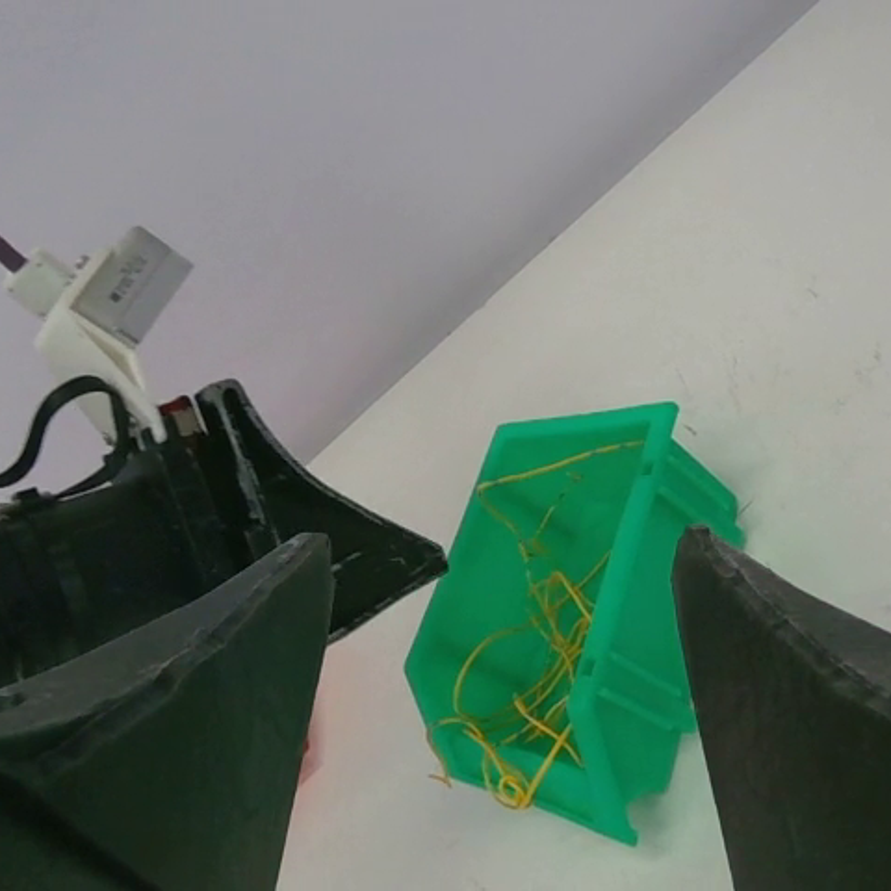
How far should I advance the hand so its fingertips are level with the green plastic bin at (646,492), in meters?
Roughly 0.126 meters.

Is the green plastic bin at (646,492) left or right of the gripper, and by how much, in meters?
0.061 meters right.

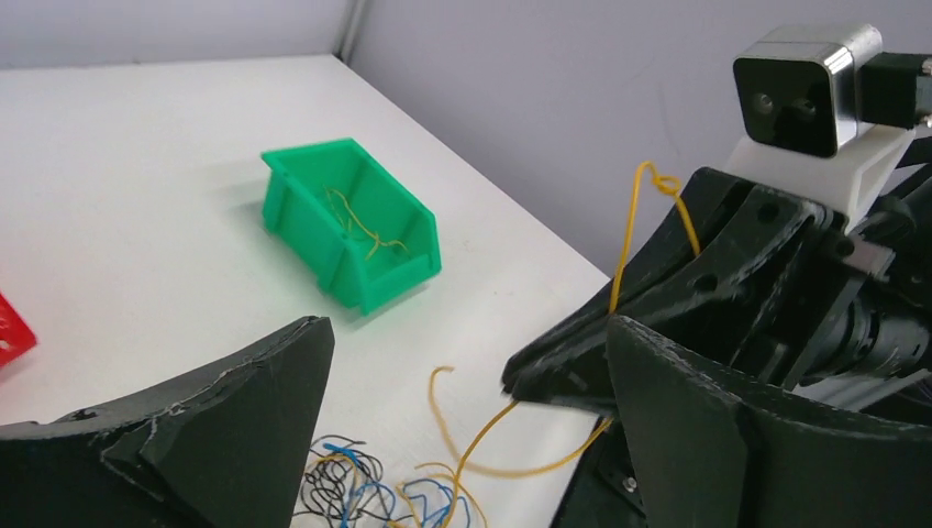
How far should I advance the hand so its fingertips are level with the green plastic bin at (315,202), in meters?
Roughly 0.252 meters.

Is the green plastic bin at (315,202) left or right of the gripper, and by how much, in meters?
0.147 meters left.

